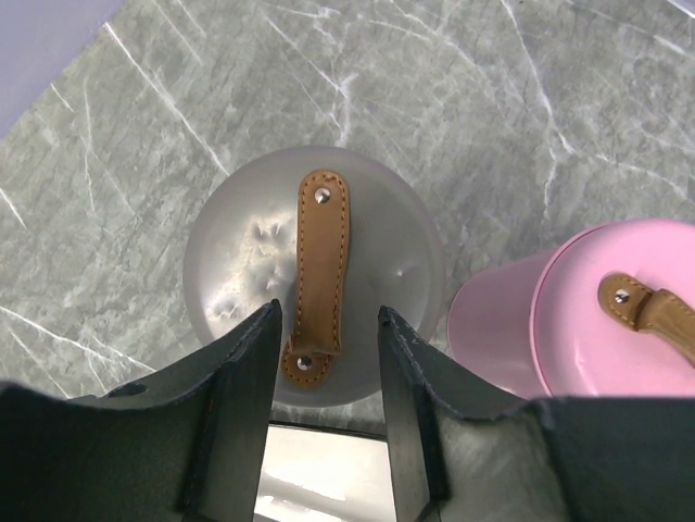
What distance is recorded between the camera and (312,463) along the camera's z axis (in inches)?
11.91

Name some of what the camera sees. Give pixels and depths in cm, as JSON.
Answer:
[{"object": "grey round lunch box tin", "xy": [249, 251], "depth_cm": 16.4}, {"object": "brown strap", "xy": [320, 266], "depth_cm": 15.4}]

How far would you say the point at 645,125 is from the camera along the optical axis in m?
0.370

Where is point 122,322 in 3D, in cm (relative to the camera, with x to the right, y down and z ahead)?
(-17.1, 4.5, 32.3)

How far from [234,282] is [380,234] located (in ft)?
0.197

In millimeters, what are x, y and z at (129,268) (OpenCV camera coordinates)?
(-168, 3, 329)

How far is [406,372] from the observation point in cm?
8.8

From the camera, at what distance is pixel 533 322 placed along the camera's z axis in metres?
0.193

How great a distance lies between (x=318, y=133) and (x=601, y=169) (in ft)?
0.798

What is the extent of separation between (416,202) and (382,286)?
37 mm

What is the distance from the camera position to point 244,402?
0.324ft

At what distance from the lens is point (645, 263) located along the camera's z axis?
0.180 meters

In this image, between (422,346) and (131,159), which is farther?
(131,159)

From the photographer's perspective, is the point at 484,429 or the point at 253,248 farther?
the point at 253,248

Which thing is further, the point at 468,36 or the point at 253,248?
the point at 468,36

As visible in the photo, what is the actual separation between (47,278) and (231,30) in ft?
0.826

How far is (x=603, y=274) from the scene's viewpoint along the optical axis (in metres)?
0.178

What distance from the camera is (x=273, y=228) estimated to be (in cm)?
16.4
